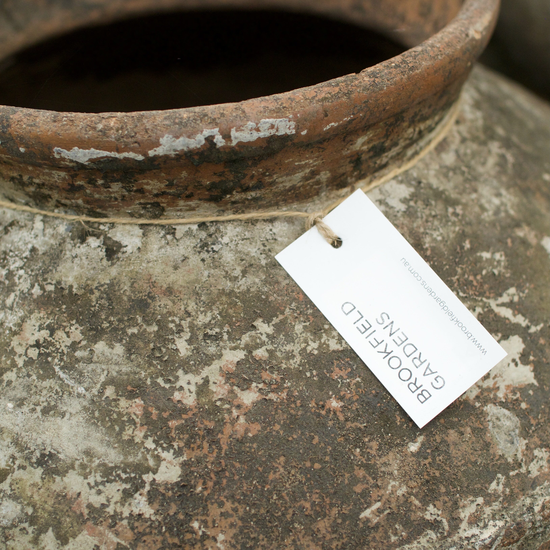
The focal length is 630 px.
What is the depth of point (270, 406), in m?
0.232
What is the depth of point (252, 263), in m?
0.247
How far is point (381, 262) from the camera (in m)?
0.251
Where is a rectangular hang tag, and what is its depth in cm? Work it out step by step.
Pixel: (392, 309)
Edges: (313, 226), (463, 391)
Size in the image = sqrt((463 - 313)**2 + (391 - 226)**2) = 223 px
Actual size ~ 8.7 cm
Depth = focal length * actual size / size in the image = 630 * 8.7 / 223 = 24.6 cm
